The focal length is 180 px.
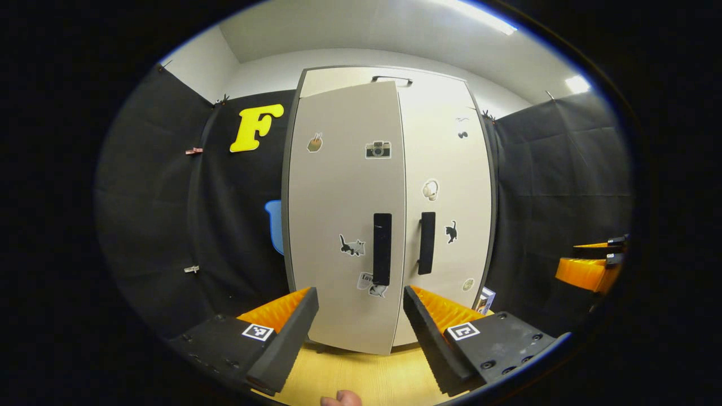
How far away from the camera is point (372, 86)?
0.341 meters

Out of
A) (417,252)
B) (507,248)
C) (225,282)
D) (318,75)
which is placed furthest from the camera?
(507,248)

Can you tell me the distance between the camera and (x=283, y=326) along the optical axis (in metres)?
0.076

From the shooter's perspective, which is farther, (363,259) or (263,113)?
(263,113)

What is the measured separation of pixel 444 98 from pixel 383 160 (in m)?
0.334

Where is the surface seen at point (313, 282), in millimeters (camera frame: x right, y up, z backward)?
(-109, -204, -374)

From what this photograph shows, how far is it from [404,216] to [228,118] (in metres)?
1.120

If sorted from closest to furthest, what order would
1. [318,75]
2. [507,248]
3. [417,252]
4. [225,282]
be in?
[417,252] → [318,75] → [225,282] → [507,248]

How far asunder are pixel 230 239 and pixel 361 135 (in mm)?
844

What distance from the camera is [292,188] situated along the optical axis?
381mm

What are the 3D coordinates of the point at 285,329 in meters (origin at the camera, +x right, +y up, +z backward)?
(-0.043, -0.080, -0.072)

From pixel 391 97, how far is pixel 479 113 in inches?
11.52

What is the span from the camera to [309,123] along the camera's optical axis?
1.238 feet

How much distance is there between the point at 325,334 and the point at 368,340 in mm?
121

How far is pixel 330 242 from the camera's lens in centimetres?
36.5

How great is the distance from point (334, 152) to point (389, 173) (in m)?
0.126

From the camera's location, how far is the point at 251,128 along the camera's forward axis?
75.5cm

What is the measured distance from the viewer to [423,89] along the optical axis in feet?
1.324

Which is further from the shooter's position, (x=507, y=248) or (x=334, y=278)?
(x=507, y=248)

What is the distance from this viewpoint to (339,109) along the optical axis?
36.3 centimetres

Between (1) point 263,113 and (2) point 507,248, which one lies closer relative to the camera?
(1) point 263,113

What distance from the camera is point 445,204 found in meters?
0.357

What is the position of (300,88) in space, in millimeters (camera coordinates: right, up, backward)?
(-172, 384, -398)
